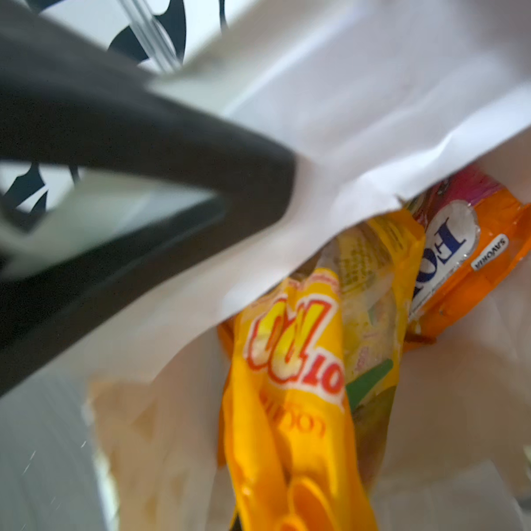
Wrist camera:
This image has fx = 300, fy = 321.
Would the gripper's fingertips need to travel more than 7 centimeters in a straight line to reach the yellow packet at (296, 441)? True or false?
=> false
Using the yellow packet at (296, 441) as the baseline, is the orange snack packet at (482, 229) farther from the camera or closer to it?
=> farther
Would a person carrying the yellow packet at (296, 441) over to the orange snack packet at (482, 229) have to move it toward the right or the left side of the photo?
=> right
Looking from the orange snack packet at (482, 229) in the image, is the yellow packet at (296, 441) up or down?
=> down
